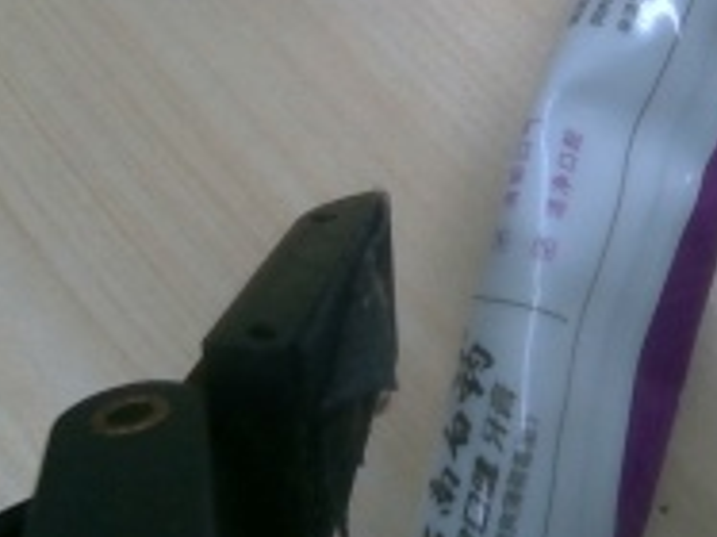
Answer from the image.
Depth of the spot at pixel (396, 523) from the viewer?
About 0.14 meters from the camera.
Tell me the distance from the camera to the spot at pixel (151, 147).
Close to 0.16 meters.
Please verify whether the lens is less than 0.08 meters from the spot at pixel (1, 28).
no
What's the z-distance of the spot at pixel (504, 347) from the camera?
About 0.11 meters.
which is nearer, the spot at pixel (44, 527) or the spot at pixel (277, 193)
The spot at pixel (44, 527) is in front.
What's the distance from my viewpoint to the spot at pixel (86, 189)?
It's about 0.16 meters away.
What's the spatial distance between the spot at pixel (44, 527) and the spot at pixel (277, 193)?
About 0.10 meters, straight-line.
